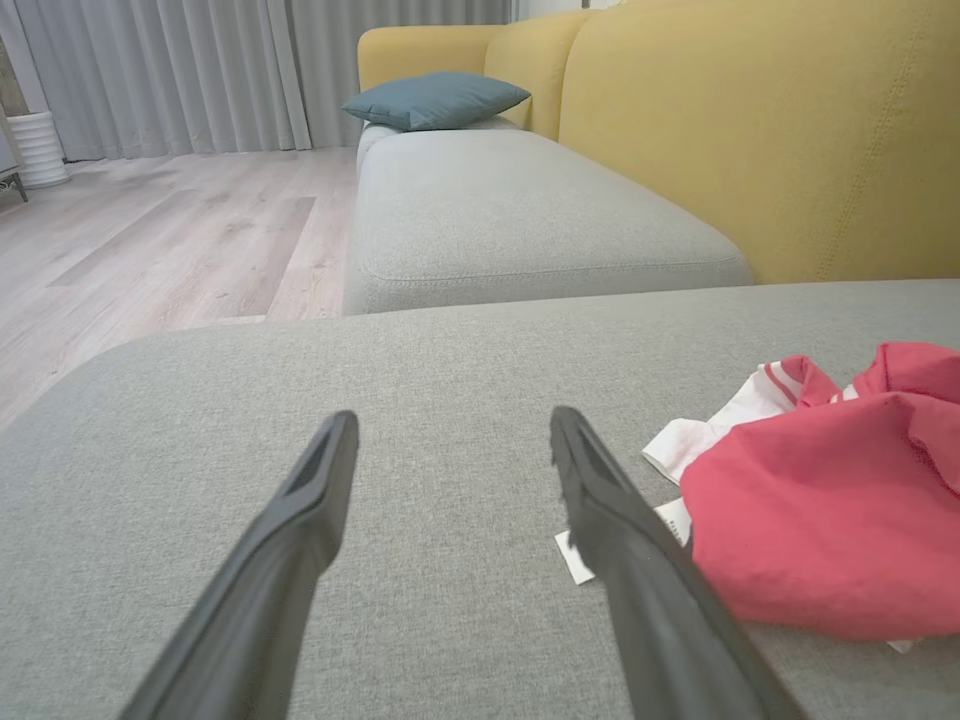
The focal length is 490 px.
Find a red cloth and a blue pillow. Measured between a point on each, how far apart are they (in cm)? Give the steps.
Red cloth: pixel (889, 506), depth ≈ 19.7 cm
Blue pillow: pixel (440, 101), depth ≈ 154.9 cm
Gap across the image ≈ 97.8 cm
Depth gap = 154.9 - 19.7 = 135.2 cm
Total distance = √(gap across the image² + depth gap²) = √(97.8² + 135.2²) = 166.9 cm
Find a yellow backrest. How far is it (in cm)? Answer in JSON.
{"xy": [849, 126], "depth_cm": 55.8}
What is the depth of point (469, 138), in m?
1.35
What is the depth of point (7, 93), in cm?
244.4
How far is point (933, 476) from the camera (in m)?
0.20
